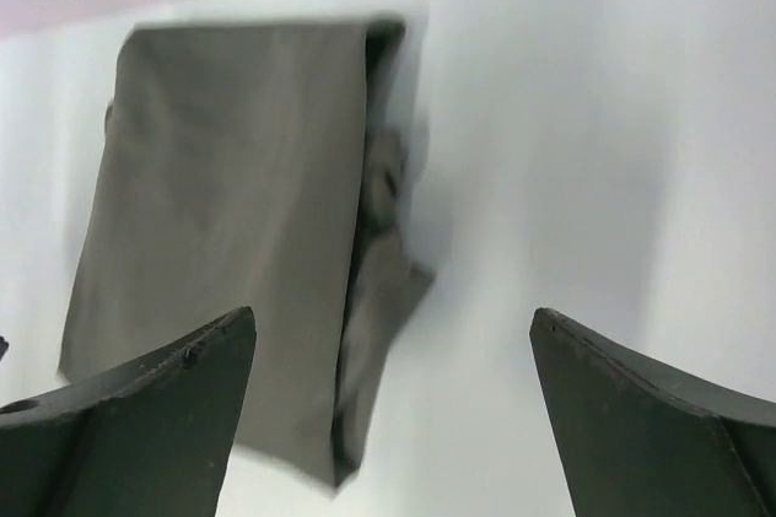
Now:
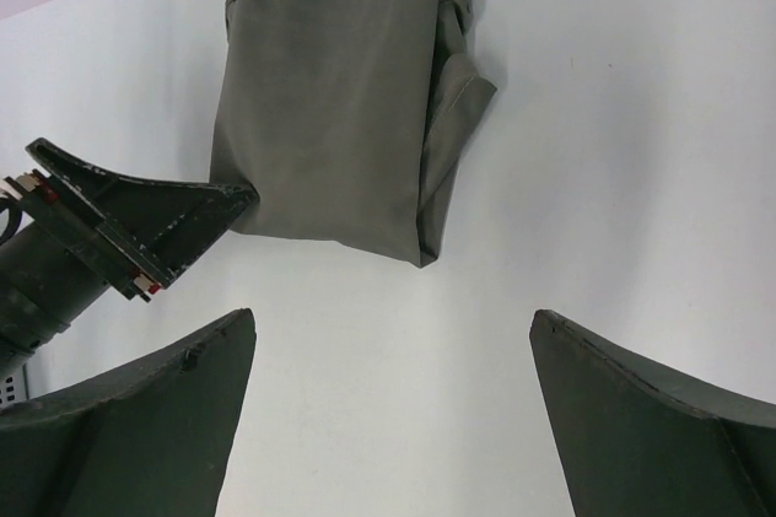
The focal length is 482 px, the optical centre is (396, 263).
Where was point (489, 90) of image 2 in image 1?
[424, 278]
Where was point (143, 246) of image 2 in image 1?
moved
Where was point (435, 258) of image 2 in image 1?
[354, 469]
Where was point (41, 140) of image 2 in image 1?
moved
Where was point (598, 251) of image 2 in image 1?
[560, 496]
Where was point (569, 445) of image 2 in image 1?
on the gripper
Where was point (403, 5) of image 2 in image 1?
[315, 166]
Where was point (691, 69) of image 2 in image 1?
[679, 284]
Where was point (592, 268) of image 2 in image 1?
[552, 516]
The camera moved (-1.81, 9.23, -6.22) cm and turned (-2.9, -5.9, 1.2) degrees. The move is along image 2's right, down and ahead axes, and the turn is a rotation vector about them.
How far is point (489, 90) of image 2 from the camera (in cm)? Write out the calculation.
Match in image 1: (424, 278)
Lens distortion: small
Without the rotation = (424, 278) rotated by (2.9, 5.9, -1.2) degrees = (474, 252)
Parallax in y = 252 − 90 = 162 px
Pixels from centre = 252 − 263 = -11 px
Depth = (focal length × move down − pixels from centre × move ahead) / parallax = (482 × 9.23 − (-11) × (-6.22)) / 162 = (4448.86 − 68.42) / 162 = 4380.44 / 162 = 27.0 cm
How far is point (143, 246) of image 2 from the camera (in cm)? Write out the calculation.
Match in image 1: it moved, so can't triangulate
Depth by eye ≈ 27.6 cm
